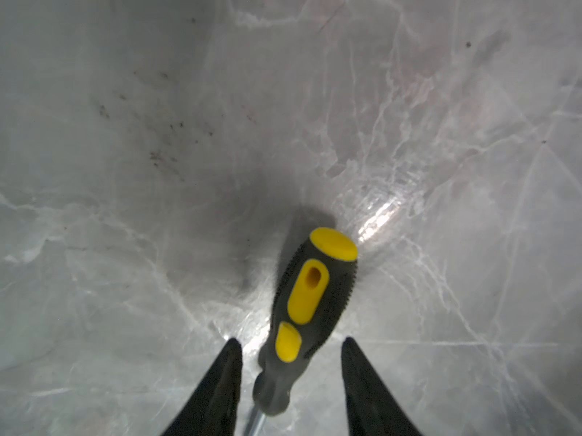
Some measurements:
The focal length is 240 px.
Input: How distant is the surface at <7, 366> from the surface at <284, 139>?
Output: 16.9 centimeters
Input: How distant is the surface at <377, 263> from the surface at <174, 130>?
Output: 9.4 centimeters
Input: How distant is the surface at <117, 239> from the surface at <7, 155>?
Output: 4.7 centimeters
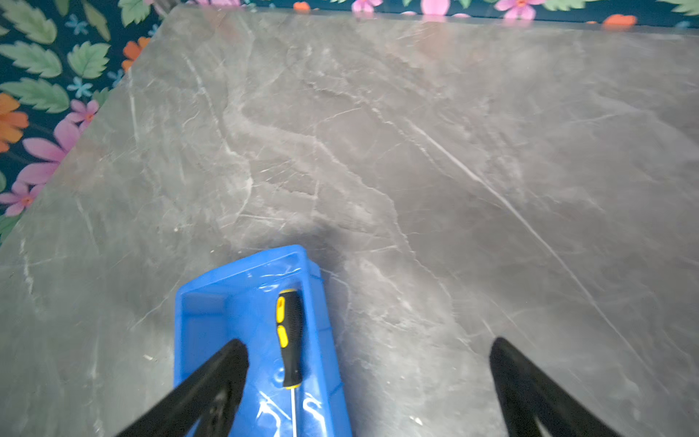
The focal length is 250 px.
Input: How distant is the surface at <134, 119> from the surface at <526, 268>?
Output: 63.2 centimeters
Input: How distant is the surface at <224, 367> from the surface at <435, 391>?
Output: 21.0 centimeters
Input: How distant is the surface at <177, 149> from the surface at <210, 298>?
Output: 25.4 centimeters
